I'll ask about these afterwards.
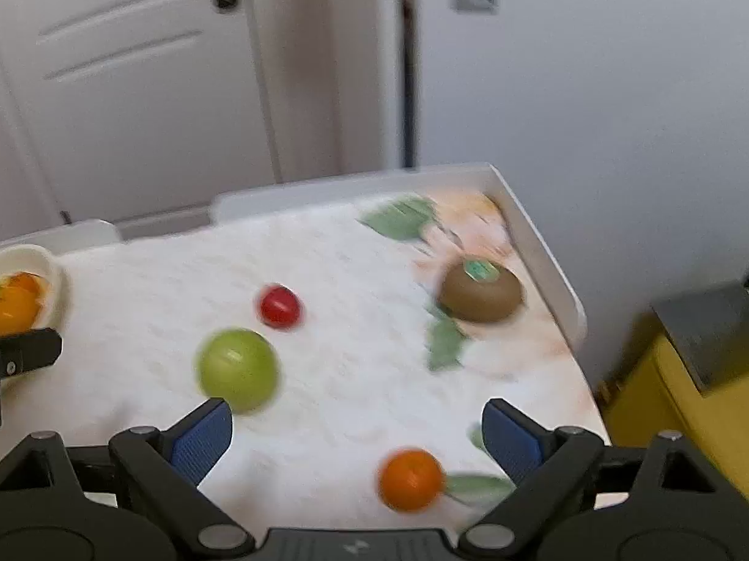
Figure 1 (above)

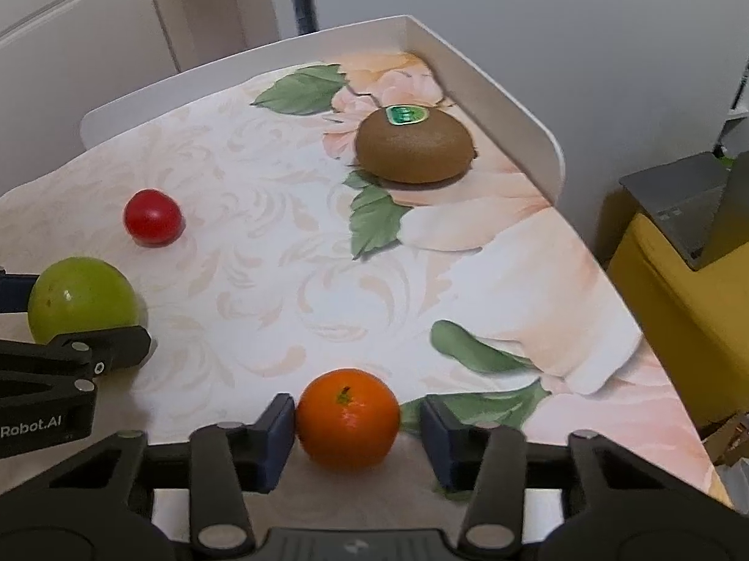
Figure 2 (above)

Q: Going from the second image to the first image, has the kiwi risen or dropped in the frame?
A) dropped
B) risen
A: A)
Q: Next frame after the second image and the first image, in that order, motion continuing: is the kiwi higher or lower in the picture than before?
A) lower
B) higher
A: A)
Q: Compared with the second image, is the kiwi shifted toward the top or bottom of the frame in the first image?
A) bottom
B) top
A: A)
